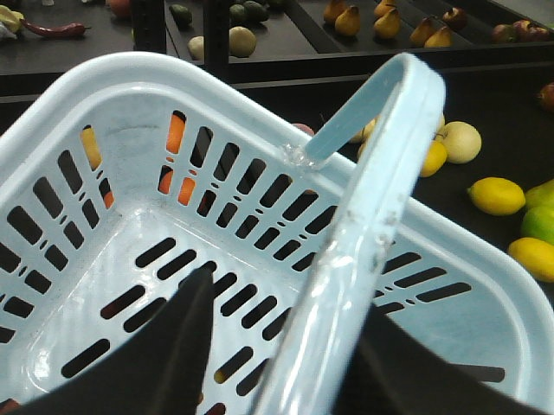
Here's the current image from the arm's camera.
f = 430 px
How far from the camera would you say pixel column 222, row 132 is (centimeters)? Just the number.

22.8

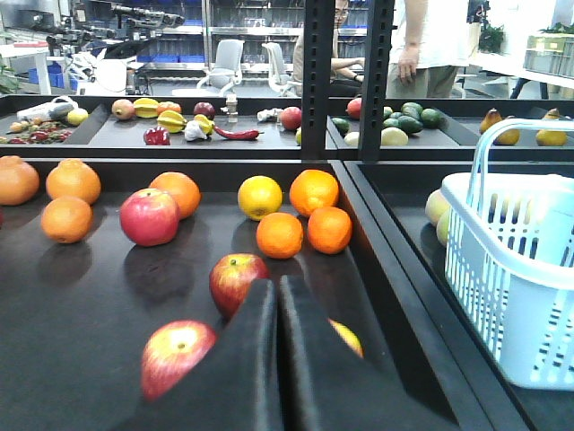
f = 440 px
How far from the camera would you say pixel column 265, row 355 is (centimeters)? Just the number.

8.0

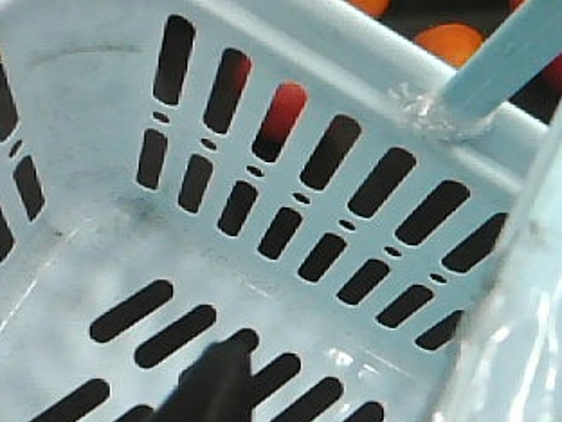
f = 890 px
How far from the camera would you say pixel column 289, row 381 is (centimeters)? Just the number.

33.0

